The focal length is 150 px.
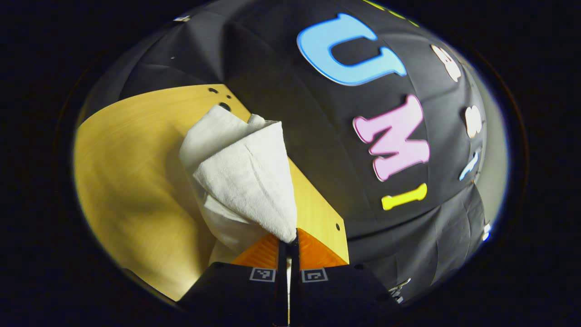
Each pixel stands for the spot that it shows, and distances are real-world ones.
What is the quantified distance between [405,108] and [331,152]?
0.360 meters

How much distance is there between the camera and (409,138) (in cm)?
39.8

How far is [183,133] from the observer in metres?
0.267

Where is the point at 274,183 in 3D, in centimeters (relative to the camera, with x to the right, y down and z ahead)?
(-1.3, 1.6, 11.7)

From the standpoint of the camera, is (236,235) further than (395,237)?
No

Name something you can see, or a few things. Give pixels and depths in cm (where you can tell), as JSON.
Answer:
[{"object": "table", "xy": [127, 181]}, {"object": "trousers", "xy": [245, 177], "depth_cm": 10.3}]

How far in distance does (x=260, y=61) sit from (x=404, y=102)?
52.2 cm

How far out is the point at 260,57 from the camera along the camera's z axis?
0.363m

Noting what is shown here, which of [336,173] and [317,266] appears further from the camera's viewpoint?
[336,173]

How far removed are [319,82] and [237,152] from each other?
448 millimetres

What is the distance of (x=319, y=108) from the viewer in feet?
1.538

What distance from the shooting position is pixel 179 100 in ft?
0.937

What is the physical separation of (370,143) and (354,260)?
992 millimetres

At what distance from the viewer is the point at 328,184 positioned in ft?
2.255

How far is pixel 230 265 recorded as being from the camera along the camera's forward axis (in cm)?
5.7

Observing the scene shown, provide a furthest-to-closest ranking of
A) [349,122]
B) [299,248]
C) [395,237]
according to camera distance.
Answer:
[395,237] → [349,122] → [299,248]

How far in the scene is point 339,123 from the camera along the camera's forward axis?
0.479 m

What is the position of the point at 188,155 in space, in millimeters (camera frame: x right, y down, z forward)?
(-102, -13, 118)
